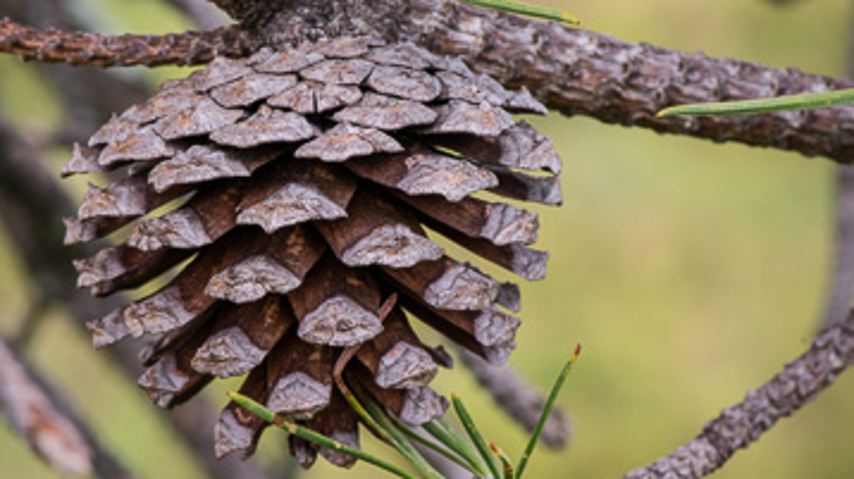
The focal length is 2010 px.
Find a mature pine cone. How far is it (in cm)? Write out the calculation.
Pixel: (316, 229)
Edges: (82, 277), (554, 177)
Size in the image = √((554 − 82)² + (277 − 177)²) = 482 px
Physical size ≈ 5.7 cm
Distance = focal length × physical size ÷ size in the image = 2010 × 5.7 ÷ 482 = 23.8 cm
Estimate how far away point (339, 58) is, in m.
0.241
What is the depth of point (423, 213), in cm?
24.4
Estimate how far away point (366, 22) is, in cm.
25.2
